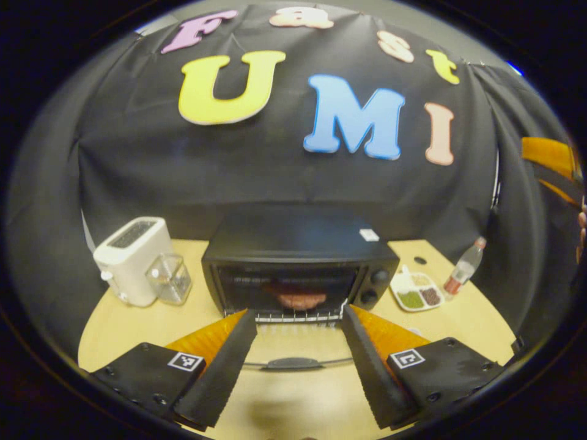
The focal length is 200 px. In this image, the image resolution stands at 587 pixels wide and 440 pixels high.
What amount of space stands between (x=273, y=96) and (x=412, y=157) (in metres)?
0.544

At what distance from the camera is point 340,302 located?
371 millimetres

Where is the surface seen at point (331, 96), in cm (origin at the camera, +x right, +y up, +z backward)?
(11.7, 44.4, -49.5)

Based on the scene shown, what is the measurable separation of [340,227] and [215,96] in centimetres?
57.2

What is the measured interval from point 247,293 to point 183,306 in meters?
0.185

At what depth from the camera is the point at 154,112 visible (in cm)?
42.2

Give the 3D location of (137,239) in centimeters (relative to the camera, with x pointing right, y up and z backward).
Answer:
(-38.0, -5.0, -36.1)

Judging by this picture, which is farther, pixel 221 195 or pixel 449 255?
pixel 449 255

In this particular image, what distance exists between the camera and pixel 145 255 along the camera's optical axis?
35.6cm

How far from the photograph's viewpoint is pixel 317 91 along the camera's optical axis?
0.484 m

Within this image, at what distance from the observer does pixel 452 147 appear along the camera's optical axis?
1.951 feet

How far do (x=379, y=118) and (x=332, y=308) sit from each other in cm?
66.4

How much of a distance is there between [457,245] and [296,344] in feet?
3.326

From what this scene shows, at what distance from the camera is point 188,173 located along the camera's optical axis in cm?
54.7

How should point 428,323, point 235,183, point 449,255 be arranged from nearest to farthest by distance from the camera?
point 428,323, point 235,183, point 449,255

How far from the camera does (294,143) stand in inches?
21.87

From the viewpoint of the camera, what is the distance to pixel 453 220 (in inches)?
29.05

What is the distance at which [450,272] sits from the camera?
0.498m

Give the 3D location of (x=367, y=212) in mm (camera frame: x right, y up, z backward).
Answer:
(267, 30, -673)

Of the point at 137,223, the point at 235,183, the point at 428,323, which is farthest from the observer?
the point at 235,183

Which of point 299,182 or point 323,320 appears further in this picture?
point 299,182

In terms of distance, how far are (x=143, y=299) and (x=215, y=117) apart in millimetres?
604

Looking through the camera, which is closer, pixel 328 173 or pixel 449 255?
pixel 328 173
